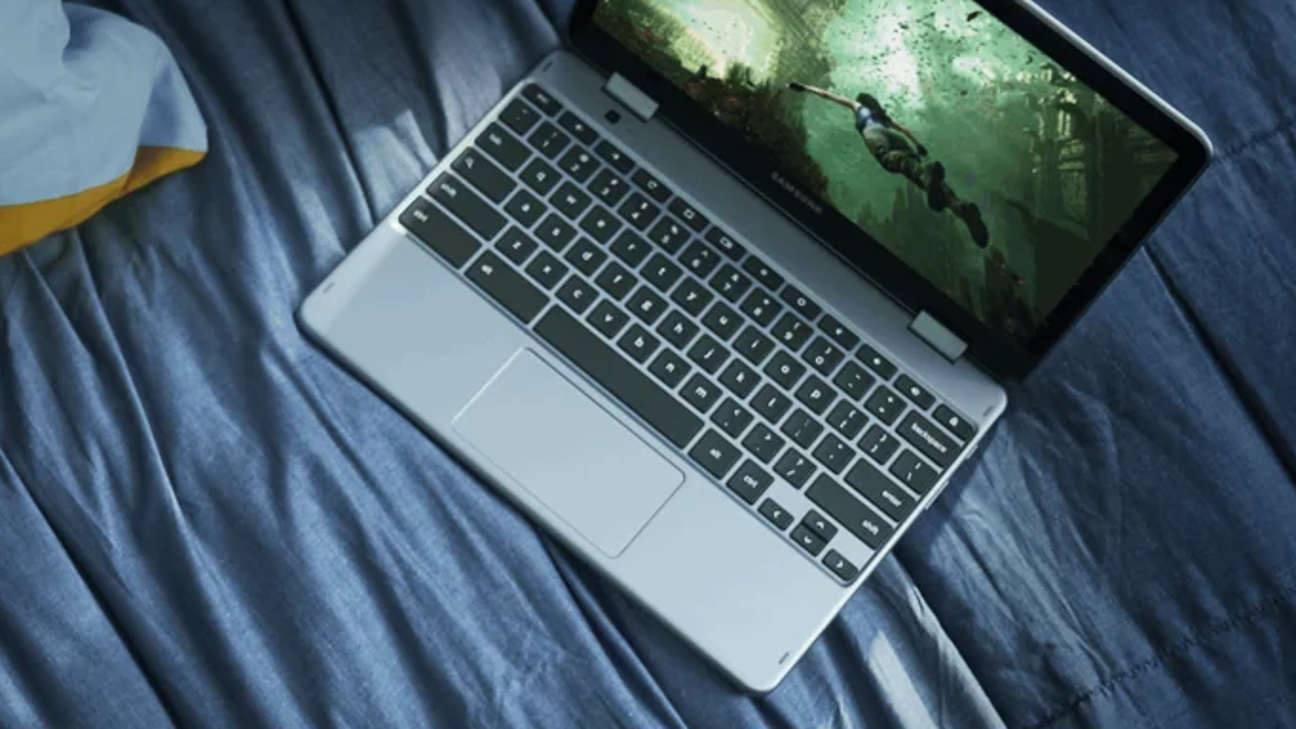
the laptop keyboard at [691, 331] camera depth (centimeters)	115
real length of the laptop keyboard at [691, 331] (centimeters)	28
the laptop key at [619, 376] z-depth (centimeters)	114
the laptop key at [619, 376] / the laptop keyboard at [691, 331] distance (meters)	0.04
